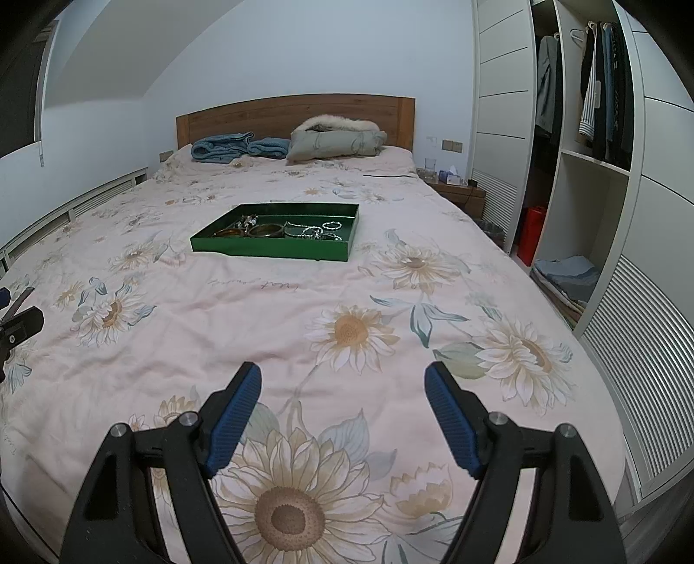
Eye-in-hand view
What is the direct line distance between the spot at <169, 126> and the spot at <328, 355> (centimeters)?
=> 245.3cm.
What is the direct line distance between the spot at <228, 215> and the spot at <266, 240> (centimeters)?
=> 21.9cm.
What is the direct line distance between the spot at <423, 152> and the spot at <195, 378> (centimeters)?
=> 199.6cm.
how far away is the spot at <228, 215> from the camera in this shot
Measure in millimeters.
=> 559mm.
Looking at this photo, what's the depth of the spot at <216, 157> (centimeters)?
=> 140.0cm.
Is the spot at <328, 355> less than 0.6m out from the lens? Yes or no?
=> Yes.
